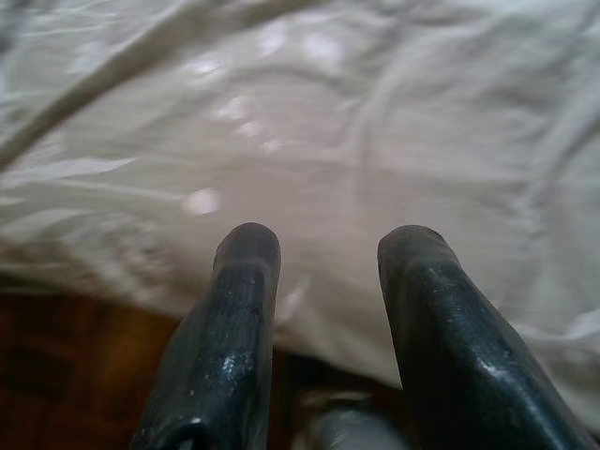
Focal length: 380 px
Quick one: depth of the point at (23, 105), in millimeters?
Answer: Roughly 292 millimeters.
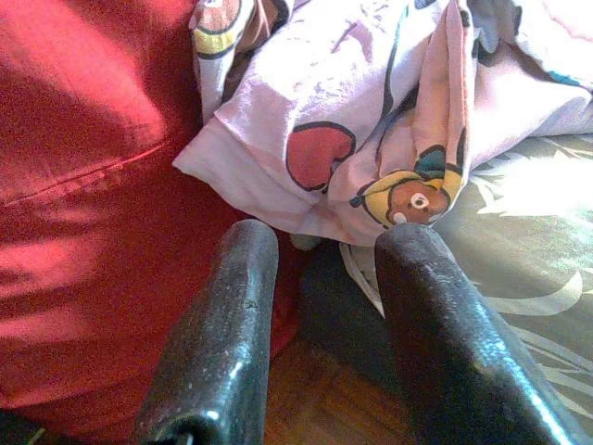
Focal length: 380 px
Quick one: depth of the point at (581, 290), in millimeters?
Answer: Roughly 258 millimeters.
